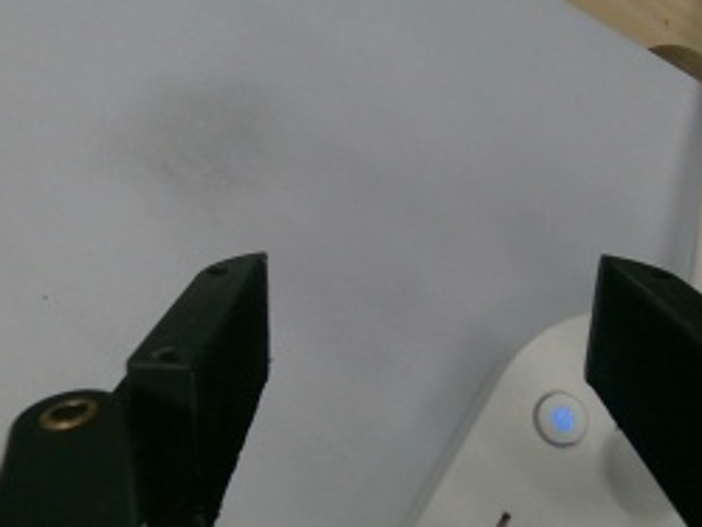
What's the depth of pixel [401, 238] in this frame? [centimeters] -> Roughly 23.8 centimeters
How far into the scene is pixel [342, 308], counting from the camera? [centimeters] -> Roughly 22.8 centimeters
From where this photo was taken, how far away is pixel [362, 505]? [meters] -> Roughly 0.204 meters
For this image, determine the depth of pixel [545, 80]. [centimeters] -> Roughly 26.5 centimeters
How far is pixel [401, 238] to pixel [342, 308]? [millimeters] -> Roughly 36 millimeters
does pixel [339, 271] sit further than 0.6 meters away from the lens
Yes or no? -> No
